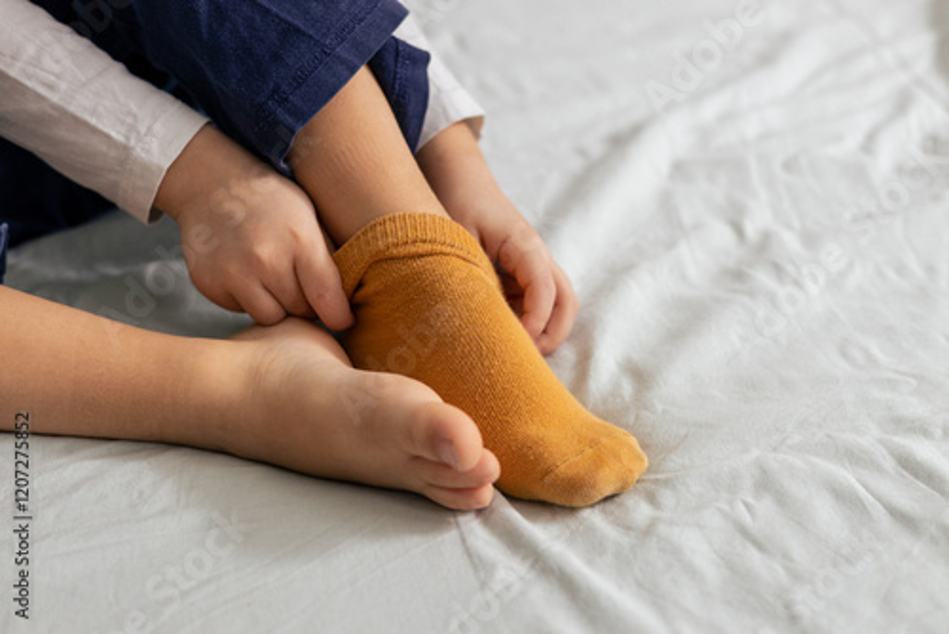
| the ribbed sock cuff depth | 59.7 centimeters. |
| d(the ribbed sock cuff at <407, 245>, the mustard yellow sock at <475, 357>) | 5.6 centimeters. |
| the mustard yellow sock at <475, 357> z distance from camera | 58.3 centimeters. |
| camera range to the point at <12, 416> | 57.1 centimeters. |
